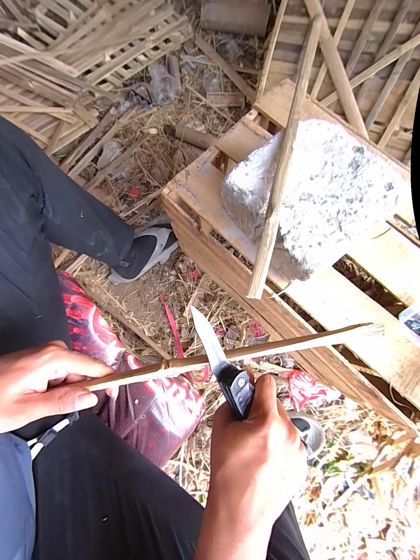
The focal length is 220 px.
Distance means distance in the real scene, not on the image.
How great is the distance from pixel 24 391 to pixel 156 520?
0.743ft

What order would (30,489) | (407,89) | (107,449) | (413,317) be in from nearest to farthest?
(30,489) < (107,449) < (413,317) < (407,89)

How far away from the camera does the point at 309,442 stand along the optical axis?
611 mm

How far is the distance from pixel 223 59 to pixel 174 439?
4.131ft

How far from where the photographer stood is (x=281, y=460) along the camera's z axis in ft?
0.656

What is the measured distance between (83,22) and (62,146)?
0.538 meters

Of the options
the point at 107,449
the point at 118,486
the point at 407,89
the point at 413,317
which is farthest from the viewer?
the point at 407,89

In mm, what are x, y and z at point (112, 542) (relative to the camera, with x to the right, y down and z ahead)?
(-110, 297, 253)

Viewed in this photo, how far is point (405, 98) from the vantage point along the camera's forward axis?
57.8 cm

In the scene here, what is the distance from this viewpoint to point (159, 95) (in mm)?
818

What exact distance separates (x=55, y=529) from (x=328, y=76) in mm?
1077

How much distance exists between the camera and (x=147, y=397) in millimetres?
420

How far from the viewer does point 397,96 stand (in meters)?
0.597

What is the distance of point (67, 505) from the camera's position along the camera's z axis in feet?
0.862

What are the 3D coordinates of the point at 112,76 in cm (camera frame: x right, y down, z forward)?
(-34.5, -72.2, 79.5)

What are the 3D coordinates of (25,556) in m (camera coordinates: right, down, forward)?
(-0.187, 0.280, 0.227)

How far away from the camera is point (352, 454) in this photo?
629mm

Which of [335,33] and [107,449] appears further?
[335,33]

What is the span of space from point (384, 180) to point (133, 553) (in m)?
0.549

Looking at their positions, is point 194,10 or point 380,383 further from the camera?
point 194,10

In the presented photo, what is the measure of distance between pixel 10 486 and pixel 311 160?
1.675ft

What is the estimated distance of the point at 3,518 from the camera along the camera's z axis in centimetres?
20.7

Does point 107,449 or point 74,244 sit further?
point 74,244
